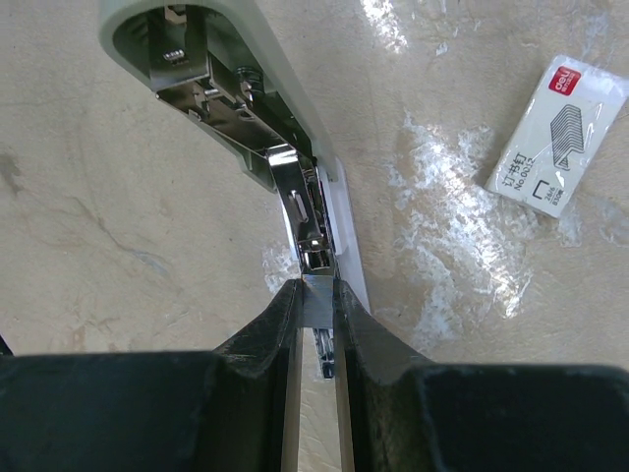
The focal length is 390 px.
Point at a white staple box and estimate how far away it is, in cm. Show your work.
Location: (558, 133)
Opposite edges: (523, 117), (593, 154)
Span in the image = sqrt((593 - 523)^2 + (154 - 117)^2) = 79 px
Physical span ≈ 2.9 cm
Depth = focal length * physical span / span in the image = 390 * 2.9 / 79 = 14.3 cm
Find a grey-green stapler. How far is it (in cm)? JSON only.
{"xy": [246, 108], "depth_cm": 8.8}
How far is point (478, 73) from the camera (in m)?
0.159
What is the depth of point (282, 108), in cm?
9.9
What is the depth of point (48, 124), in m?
0.198
